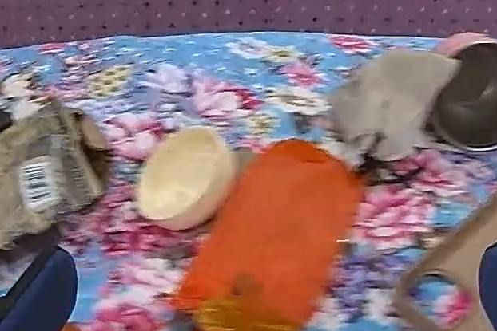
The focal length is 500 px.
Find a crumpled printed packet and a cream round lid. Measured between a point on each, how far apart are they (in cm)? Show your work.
Crumpled printed packet: pixel (12, 195), depth: about 23.5 cm
Cream round lid: pixel (188, 187), depth: about 26.0 cm
Difference in the image plane: about 9.4 cm
Depth difference = 26.0 - 23.5 = 2.5 cm
Straight-line distance = sqrt(difference in the image plane^2 + depth difference^2) = sqrt(9.4^2 + 2.5^2) = 9.7 cm
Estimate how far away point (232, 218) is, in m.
0.245
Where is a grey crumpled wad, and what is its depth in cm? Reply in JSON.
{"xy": [387, 100], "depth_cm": 30.9}
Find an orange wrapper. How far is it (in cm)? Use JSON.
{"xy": [276, 235], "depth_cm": 23.6}
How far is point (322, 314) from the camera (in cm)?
20.9
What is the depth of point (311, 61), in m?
0.422
